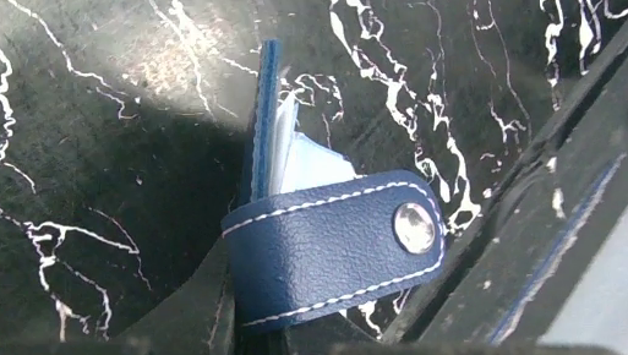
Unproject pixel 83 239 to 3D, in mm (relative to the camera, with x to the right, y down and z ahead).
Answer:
(-81, 22, 178)

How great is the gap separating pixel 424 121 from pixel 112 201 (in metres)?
0.168

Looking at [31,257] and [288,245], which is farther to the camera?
[31,257]

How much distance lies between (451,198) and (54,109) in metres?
0.223

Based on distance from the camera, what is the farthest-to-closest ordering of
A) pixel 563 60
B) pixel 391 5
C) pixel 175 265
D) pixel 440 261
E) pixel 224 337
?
pixel 563 60, pixel 391 5, pixel 175 265, pixel 440 261, pixel 224 337

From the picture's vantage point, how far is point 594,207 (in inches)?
17.11

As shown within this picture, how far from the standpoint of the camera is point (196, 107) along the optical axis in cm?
19.7

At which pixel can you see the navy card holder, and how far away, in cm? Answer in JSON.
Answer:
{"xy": [334, 245], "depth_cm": 9.0}

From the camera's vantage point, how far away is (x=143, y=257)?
194mm

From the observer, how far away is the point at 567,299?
436 mm

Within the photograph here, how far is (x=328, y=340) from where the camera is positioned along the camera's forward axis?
3.08 inches

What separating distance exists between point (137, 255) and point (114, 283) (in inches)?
0.52

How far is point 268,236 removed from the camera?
0.286ft

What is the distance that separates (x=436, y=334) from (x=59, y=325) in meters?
0.232

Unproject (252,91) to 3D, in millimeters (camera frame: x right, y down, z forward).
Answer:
(-25, -35, 212)

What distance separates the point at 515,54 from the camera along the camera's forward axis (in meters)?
0.327

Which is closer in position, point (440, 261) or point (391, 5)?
point (440, 261)

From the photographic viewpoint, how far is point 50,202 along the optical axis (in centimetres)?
16.8
